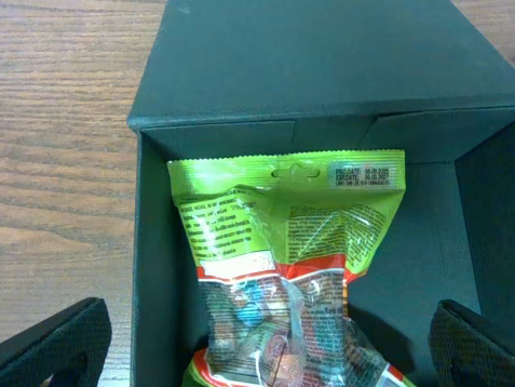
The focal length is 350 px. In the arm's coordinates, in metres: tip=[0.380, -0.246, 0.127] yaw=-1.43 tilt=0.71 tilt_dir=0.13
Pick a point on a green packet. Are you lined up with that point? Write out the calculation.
Green packet: pixel (287, 215)
Going straight down, the gripper lands at: (263, 302)
Error right in the image: about 0.013 m
Error up in the image: about 0.048 m
Image right, in the arm's axes = (cos(yaw), sin(yaw)) = (cos(-1.43), sin(-1.43)) = (0.140, -0.990)
Image up, in the arm's axes = (-sin(yaw), cos(yaw)) = (0.990, 0.140)
Move = error right * image right + error up * image up = 0.013 * (0.140, -0.990) + 0.048 * (0.990, 0.140) = (0.049, -0.006) m
New position = tip + move = (0.380, -0.246) + (0.049, -0.006) = (0.429, -0.252) m
Distance to move = sqrt(0.049^2 + (-0.006)^2) = 0.049 m
Lined up (within 0.02 m)? 0.049 >= 0.02, so no
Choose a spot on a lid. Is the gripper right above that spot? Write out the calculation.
Lid: pixel (258, 59)
Going straight down, the gripper lands at: (263, 302)
Error right in the image: about -0.004 m
Error up in the image: about 0.133 m
Image right, in the arm's axes = (cos(yaw), sin(yaw)) = (cos(-1.43), sin(-1.43)) = (0.140, -0.990)
Image up, in the arm's axes = (-sin(yaw), cos(yaw)) = (0.990, 0.140)
Move = error right * image right + error up * image up = -0.004 * (0.140, -0.990) + 0.133 * (0.990, 0.140) = (0.131, 0.023) m
New position = tip + move = (0.380, -0.246) + (0.131, 0.023) = (0.511, -0.223) m
Distance to move = sqrt(0.131^2 + 0.023^2) = 0.133 m
Lined up (within 0.02 m)? 0.133 >= 0.02, so no
